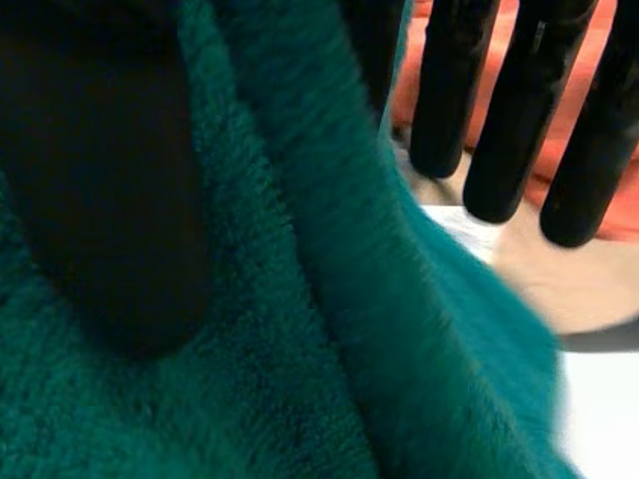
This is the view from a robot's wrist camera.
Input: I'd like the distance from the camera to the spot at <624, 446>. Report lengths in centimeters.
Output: about 24.1 cm
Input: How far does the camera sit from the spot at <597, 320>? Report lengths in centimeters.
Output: about 30.5 cm
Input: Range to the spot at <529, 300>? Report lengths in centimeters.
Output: about 31.1 cm
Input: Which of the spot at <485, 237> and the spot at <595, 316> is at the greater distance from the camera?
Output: the spot at <485, 237>
